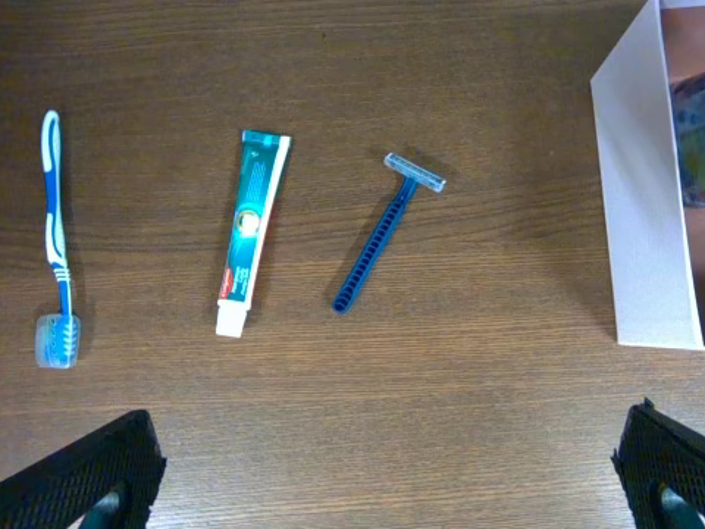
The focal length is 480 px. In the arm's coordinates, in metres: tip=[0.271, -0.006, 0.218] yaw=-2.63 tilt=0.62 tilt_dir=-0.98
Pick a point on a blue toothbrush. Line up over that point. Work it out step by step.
Blue toothbrush: pixel (58, 325)
Spot straight below the gripper: (409, 372)
Error right in the picture ≈ -0.239 m
Error up in the picture ≈ 0.028 m
Picture right, in the arm's axes = (cos(yaw), sin(yaw)) = (cos(-2.63), sin(-2.63)) = (-0.872, -0.490)
Picture up, in the arm's axes = (-sin(yaw), cos(yaw)) = (0.490, -0.872)
Move = error right × picture right + error up × picture up = -0.239 × (-0.872, -0.490) + 0.028 × (0.490, -0.872) = (0.222, 0.093) m
Target = tip + move = (0.271, -0.006) + (0.222, 0.093) = (0.493, 0.087) m
Distance to move = √(0.222² + 0.093²) = 0.241 m
Lined up to begin with (within 0.02 m)? 0.241 ≥ 0.02, so no
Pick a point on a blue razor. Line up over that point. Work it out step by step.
Blue razor: pixel (416, 175)
Spot straight below the gripper: (409, 372)
Error right in the picture ≈ 0.004 m
Error up in the picture ≈ 0.132 m
Picture right, in the arm's axes = (cos(yaw), sin(yaw)) = (cos(-2.63), sin(-2.63)) = (-0.872, -0.490)
Picture up, in the arm's axes = (-sin(yaw), cos(yaw)) = (0.490, -0.872)
Move = error right × picture right + error up × picture up = 0.004 × (-0.872, -0.490) + 0.132 × (0.490, -0.872) = (0.061, -0.117) m
Target = tip + move = (0.271, -0.006) + (0.061, -0.117) = (0.332, -0.123) m
Distance to move = √(0.061² + (-0.117)²) = 0.132 m
Lined up to begin with (within 0.02 m)? 0.132 ≥ 0.02, so no
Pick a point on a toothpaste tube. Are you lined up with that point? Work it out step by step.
Toothpaste tube: pixel (266, 146)
Spot straight below the gripper: (409, 372)
Error right in the picture ≈ -0.102 m
Error up in the picture ≈ 0.157 m
Picture right, in the arm's axes = (cos(yaw), sin(yaw)) = (cos(-2.63), sin(-2.63)) = (-0.872, -0.490)
Picture up, in the arm's axes = (-sin(yaw), cos(yaw)) = (0.490, -0.872)
Move = error right × picture right + error up × picture up = -0.102 × (-0.872, -0.490) + 0.157 × (0.490, -0.872) = (0.166, -0.087) m
Target = tip + move = (0.271, -0.006) + (0.166, -0.087) = (0.437, -0.093) m
Distance to move = √(0.166² + (-0.087)²) = 0.187 m
Lined up (within 0.02 m)? 0.187 ≥ 0.02, so no
